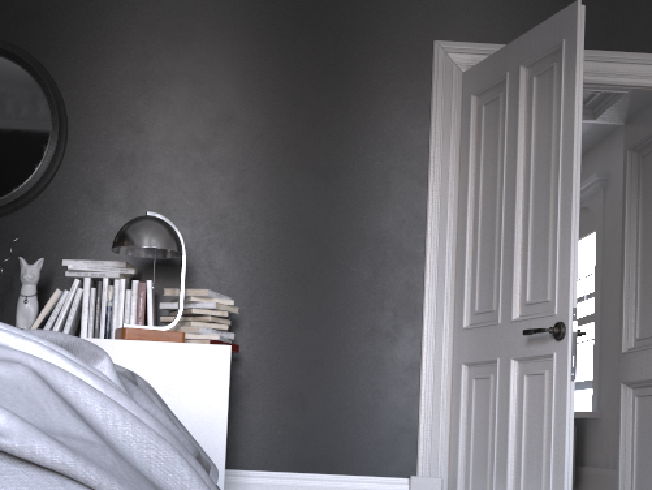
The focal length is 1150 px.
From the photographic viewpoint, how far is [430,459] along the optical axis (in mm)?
5614

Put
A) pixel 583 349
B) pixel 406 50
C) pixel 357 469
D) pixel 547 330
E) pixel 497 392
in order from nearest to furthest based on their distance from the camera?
pixel 547 330, pixel 497 392, pixel 357 469, pixel 406 50, pixel 583 349

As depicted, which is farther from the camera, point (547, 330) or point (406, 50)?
point (406, 50)

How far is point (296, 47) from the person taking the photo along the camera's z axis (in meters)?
5.93

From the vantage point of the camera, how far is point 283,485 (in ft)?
18.2

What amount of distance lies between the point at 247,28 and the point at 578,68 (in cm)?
179

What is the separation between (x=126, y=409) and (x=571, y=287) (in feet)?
10.3

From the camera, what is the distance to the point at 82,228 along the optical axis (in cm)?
569

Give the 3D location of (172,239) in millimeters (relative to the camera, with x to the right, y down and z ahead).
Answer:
(-677, -25, 5072)

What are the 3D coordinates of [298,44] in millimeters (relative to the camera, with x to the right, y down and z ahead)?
(-141, -1005, 5930)

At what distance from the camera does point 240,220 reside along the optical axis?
5760 millimetres

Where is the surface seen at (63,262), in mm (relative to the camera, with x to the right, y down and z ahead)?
(-1230, 82, 5360)

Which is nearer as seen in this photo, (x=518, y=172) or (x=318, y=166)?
(x=518, y=172)

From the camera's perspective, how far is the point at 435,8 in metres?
6.02

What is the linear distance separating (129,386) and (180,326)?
8.39ft

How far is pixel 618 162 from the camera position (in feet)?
40.3

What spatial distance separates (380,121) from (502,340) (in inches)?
52.7

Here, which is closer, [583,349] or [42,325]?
[42,325]

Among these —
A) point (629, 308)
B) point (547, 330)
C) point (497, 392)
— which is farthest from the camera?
point (629, 308)

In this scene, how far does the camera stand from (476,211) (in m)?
5.70

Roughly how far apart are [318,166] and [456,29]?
3.29 ft

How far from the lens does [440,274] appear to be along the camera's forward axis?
5.79 m

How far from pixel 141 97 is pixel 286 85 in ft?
2.41
